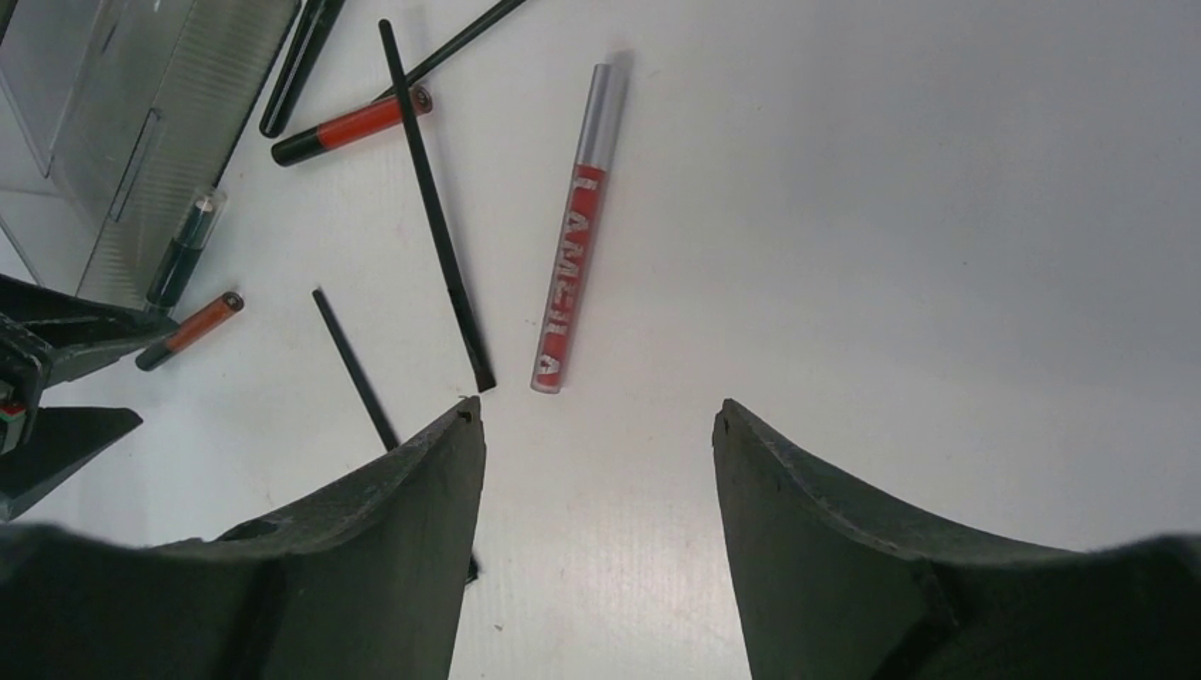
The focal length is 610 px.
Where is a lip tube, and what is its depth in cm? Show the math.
Pixel: (602, 114)
Edges: (545, 393), (613, 67)
Span in the image = sqrt((613 - 545)^2 + (393 - 67)^2) = 333 px
Actual span ≈ 13.3 cm
Depth = focal length * actual span / span in the image = 610 * 13.3 / 333 = 24.4 cm
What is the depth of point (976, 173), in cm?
19.0
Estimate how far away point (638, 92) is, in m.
0.241
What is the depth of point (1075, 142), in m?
0.178
